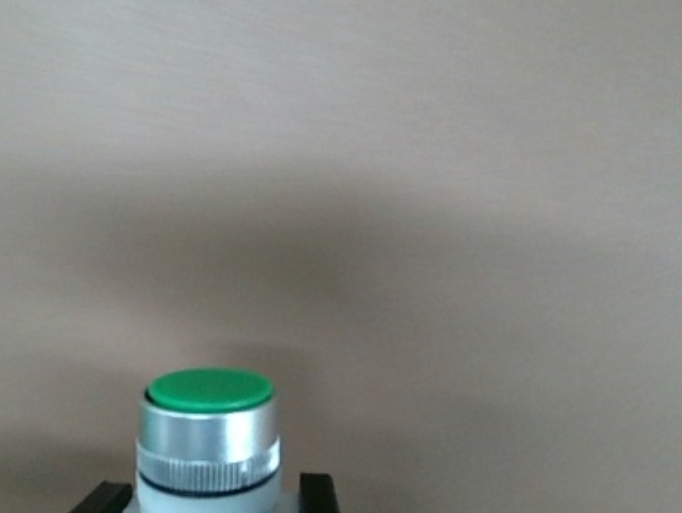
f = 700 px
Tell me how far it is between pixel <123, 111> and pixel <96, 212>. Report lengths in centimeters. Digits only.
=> 2.8
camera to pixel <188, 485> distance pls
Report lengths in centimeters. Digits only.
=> 12.5
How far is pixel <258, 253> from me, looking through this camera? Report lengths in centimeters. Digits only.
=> 19.0
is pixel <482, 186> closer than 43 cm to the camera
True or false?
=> true
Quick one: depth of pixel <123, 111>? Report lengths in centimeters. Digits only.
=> 17.8
